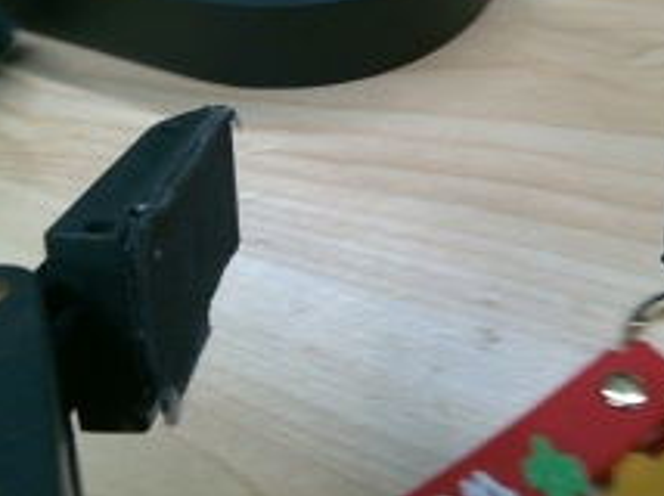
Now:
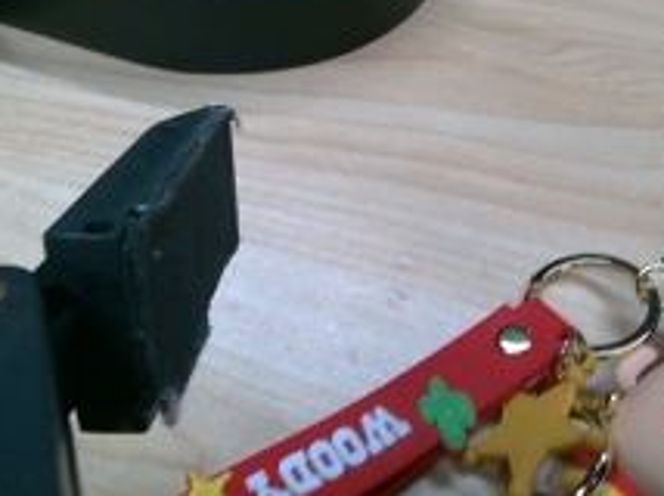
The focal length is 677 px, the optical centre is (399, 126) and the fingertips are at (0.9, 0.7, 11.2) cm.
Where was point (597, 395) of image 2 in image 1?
out of view
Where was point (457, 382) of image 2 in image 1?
[564, 441]
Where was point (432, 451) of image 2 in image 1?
out of view
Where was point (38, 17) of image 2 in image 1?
[86, 30]
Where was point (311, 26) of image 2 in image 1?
[372, 34]
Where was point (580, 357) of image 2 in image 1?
out of view
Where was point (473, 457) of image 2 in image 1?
out of view
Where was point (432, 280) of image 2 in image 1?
[524, 318]
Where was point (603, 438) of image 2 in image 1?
out of view
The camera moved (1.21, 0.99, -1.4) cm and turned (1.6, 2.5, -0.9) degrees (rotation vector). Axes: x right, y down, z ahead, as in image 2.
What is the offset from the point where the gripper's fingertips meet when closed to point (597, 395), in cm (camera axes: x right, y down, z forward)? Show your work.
Match in image 1: out of view, so can't triangulate
Depth ≈ 13.2 cm
Right of the camera = (x - centre x) * depth / focal length = (597 - 399) * 13.2 / 677 = 3.9 cm
Down from the camera = (y - centre y) * depth / focal length = (395 - 126) * 13.2 / 677 = 5.2 cm
Offset = (right, down, depth) - fingertips = (3.9, 5.2, 13.2) - (0.9, 0.7, 11.2) = (3.0, 4.5, 2.0) cm
Between the fingers? no
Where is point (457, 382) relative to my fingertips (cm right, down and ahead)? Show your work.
Match in image 1: (564, 441)
Lens distortion: small
Corrected for the turn = (564, 441) rotated by (-1.6, -2.5, 0.9) degrees = (530, 464)
Disparity in y = 464 - 382 = 82 px
Pixels from centre = 464 - 126 = 338 px
Depth = (focal length * move down - pixels from centre * move ahead) / disparity = (677 * 0.99 - 338 * (-1.4)) / 82 = (670.23 - (-473.2)) / 82 = 1143.43 / 82 = 13.9 cm
Right of the camera = (x - centre x) * depth / focal length = (457 - 399) * 13.9 / 677 = 1.2 cm
Down from the camera = (y - centre y) * depth / focal length = (382 - 126) * 13.9 / 677 = 5.3 cm
Offset = (right, down, depth) - fingertips = (1.2, 5.3, 13.9) - (0.9, 0.7, 11.2) = (0.3, 4.6, 2.7) cm
Between the fingers? no
